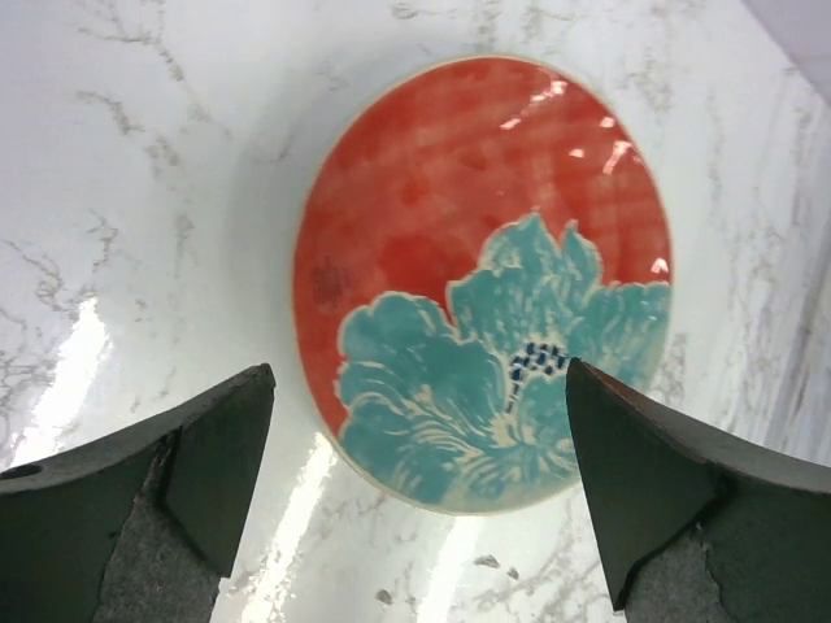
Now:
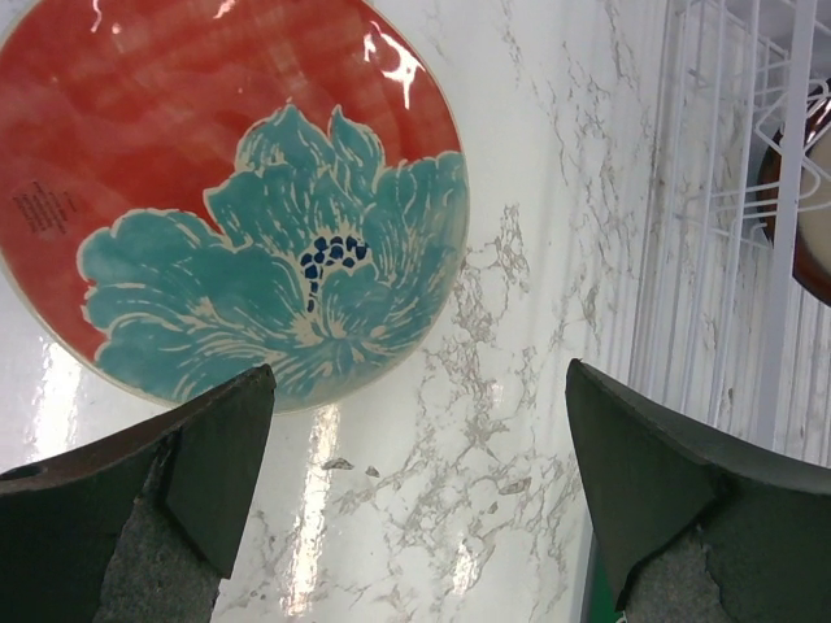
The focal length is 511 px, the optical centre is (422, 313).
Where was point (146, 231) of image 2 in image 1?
[394, 313]
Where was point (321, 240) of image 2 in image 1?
[531, 345]
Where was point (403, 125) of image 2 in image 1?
[624, 249]
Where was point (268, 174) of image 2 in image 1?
[503, 275]
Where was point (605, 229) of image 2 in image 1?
[753, 368]
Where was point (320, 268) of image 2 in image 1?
[524, 371]
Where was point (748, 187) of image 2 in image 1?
out of view
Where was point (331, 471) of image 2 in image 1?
[480, 567]
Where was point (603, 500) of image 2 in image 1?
on the gripper
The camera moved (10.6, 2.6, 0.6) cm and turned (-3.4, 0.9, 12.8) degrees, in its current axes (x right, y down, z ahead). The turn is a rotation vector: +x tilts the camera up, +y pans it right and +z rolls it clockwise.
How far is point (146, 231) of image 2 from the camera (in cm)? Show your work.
Same point in image 1: (394, 313)
Lens distortion: small
Without the rotation = (394, 313) rotated by (3.4, -0.9, -12.8) degrees = (383, 290)
Disparity in x = 383 − 146 = 237 px
Pixels from centre = 383 − 422 = -39 px
Depth = (focal length × move right − pixels from centre × move ahead) / disparity = (511 × 10.6 − (-39) × 0.6) / 237 = (5416.6 − (-23.4)) / 237 = 5440 / 237 = 23.0 cm
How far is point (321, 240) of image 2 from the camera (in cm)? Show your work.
Same point in image 1: (531, 345)
Lens distortion: small
Without the rotation = (531, 345) rotated by (3.4, -0.9, -12.8) degrees = (524, 291)
Disparity in x = 524 − 321 = 203 px
Pixels from centre = 524 − 422 = 102 px
Depth = (focal length × move right − pixels from centre × move ahead) / disparity = (511 × 10.6 − 102 × 0.6) / 203 = (5416.6 − 61.2) / 203 = 5355.4 / 203 = 26.4 cm
